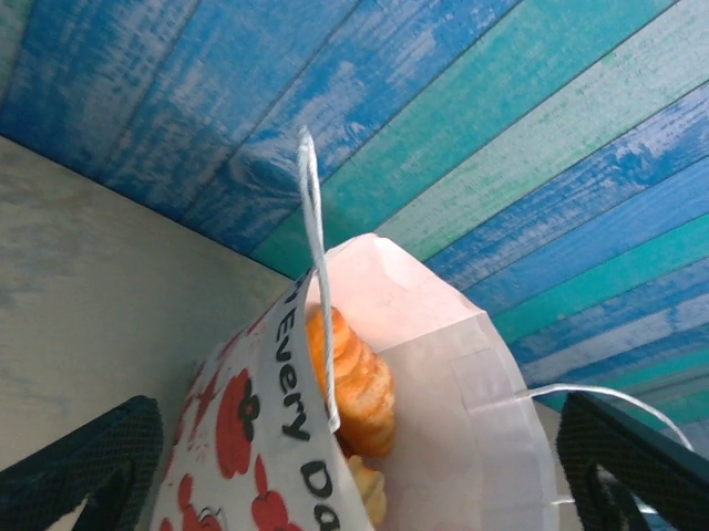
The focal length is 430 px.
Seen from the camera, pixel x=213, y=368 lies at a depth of 323mm.
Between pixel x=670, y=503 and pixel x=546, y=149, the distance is 451mm.
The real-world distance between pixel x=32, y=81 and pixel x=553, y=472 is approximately 525mm.
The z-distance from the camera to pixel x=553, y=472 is 287mm.
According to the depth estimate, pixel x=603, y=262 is 599mm from the camera.
